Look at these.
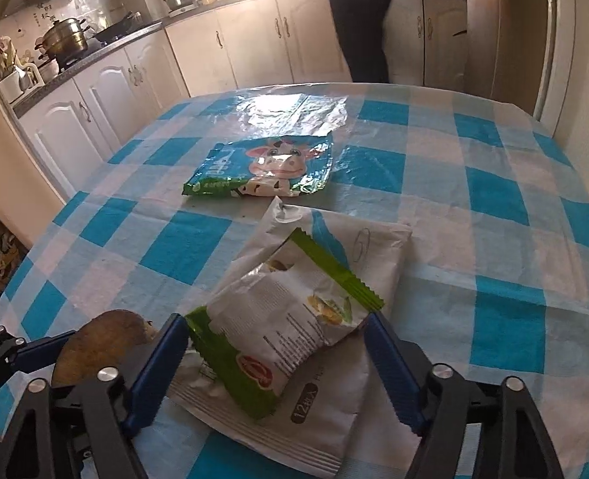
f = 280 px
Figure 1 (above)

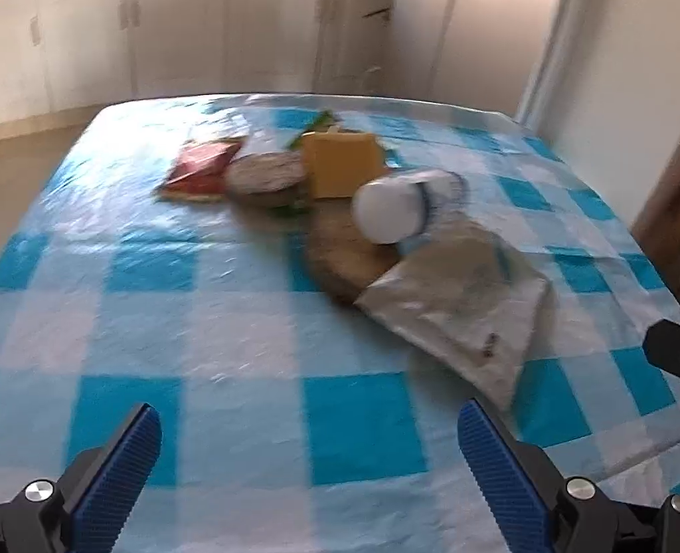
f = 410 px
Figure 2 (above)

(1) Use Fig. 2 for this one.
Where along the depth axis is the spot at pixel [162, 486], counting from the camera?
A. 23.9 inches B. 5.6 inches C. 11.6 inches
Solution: B. 5.6 inches
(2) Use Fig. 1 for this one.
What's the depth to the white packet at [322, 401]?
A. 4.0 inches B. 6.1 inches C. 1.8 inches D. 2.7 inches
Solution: A. 4.0 inches
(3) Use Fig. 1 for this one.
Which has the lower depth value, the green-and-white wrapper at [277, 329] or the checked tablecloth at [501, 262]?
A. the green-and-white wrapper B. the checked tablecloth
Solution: A. the green-and-white wrapper
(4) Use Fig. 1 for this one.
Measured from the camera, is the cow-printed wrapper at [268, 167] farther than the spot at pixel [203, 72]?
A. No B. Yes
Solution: A. No
